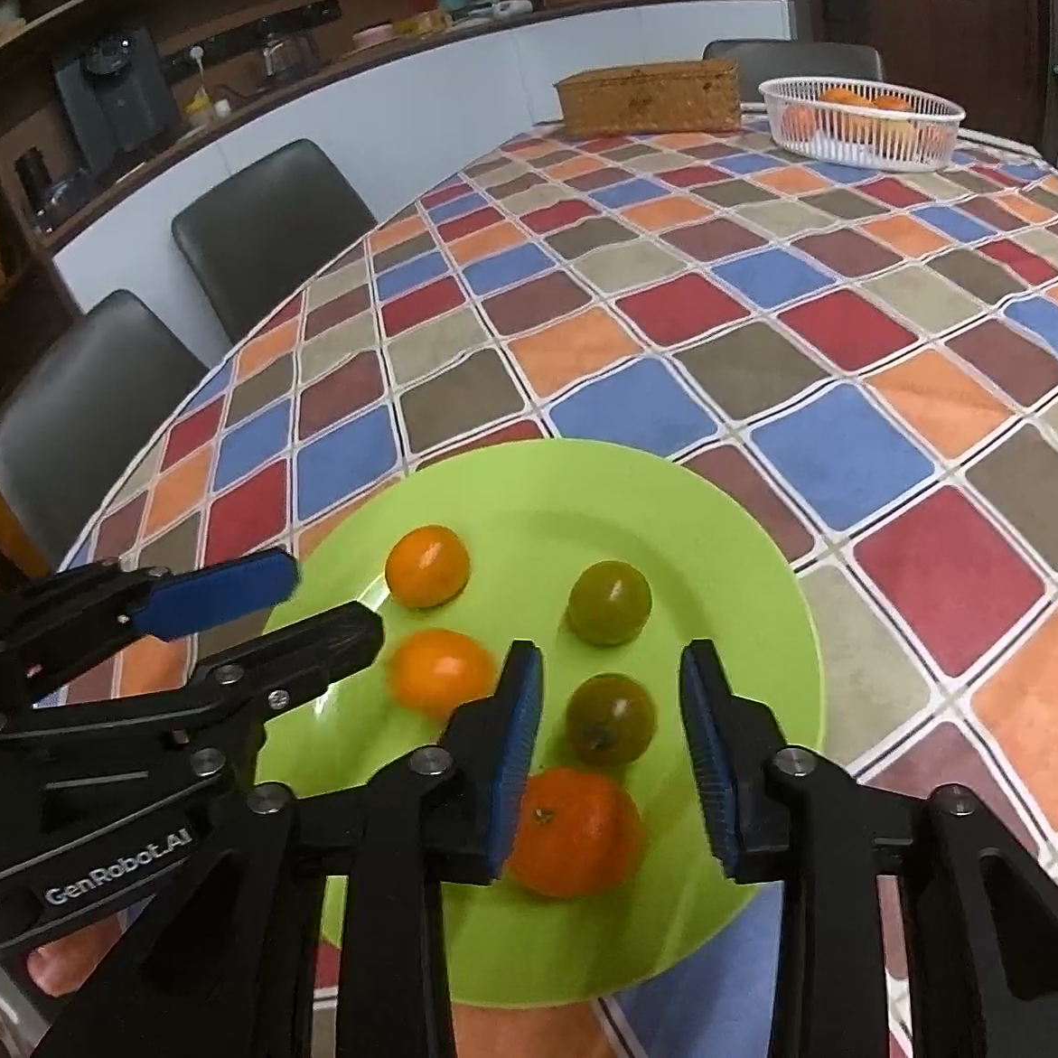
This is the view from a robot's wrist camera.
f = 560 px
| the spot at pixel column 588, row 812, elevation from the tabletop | 3.6 centimetres |
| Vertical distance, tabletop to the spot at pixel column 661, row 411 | 0.0 centimetres |
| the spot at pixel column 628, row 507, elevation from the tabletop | 1.6 centimetres |
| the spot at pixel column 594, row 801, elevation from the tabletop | 3.5 centimetres |
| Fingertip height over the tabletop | 6.2 centimetres |
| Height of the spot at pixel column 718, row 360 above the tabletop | 0.0 centimetres |
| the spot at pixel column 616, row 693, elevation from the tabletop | 3.1 centimetres |
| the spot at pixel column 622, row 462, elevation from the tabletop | 2.0 centimetres |
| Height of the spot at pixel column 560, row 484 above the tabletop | 1.6 centimetres |
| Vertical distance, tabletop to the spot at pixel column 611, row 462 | 1.9 centimetres |
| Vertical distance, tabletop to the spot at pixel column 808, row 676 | 2.0 centimetres |
